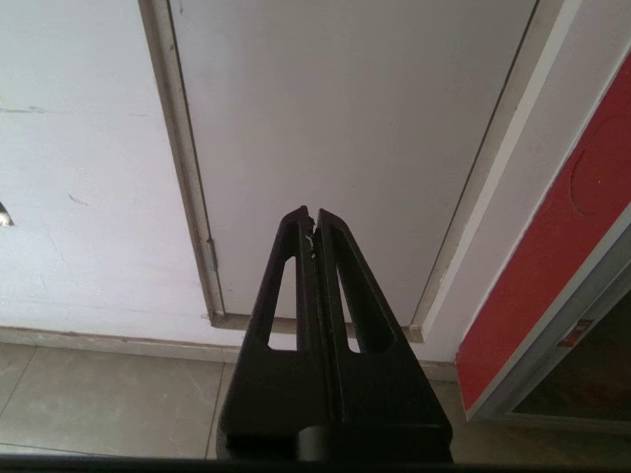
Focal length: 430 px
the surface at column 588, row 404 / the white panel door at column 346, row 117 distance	31.6 inches.
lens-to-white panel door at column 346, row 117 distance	28.5 inches.
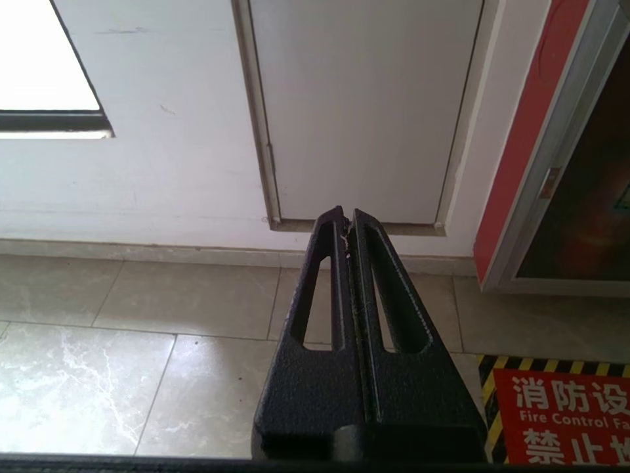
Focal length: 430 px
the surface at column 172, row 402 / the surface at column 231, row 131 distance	30.7 inches.
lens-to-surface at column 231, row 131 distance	45.2 inches.
